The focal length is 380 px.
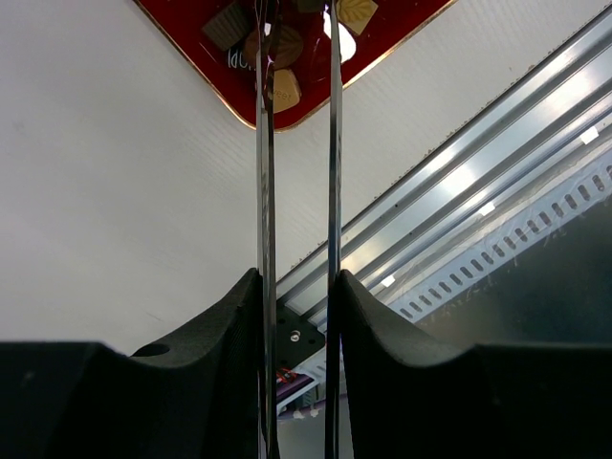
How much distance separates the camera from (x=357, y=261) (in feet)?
1.060

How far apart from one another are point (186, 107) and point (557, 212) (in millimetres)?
297

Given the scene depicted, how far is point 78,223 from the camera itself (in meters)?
0.292

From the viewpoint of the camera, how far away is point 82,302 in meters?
0.337

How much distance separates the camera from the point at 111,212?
0.288 m

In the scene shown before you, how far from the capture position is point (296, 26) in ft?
0.697

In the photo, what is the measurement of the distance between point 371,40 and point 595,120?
17.5cm

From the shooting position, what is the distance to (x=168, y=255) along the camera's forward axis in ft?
1.024

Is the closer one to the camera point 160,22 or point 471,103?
point 160,22

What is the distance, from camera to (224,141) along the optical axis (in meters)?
0.261

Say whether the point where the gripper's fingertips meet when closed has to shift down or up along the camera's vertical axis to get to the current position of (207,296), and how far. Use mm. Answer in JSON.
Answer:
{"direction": "down", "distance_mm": 41}

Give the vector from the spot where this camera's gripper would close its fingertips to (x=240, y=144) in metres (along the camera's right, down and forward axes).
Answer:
(-0.043, -0.079, 0.114)

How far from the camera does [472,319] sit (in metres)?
0.367

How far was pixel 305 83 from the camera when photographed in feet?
0.777

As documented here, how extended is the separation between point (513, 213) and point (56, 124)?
1.128 ft

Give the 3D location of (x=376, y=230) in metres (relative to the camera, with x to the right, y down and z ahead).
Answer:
(0.057, -0.001, 0.307)

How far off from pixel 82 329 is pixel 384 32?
362 mm

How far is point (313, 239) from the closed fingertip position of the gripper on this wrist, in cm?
16.2

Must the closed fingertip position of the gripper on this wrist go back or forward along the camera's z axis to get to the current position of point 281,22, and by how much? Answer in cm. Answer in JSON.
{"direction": "forward", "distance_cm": 6.0}

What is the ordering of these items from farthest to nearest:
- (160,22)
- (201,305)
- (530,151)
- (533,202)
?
(201,305) → (533,202) → (530,151) → (160,22)

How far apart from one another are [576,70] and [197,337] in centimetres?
29.0

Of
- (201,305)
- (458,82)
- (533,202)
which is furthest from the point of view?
(201,305)

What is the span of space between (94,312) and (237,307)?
30.7cm

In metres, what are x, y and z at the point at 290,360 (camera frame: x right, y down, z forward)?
(-0.017, 0.131, 0.382)

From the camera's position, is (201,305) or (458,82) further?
(201,305)

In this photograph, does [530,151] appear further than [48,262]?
No

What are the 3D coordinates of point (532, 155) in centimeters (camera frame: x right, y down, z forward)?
(16.8, -5.7, 27.7)
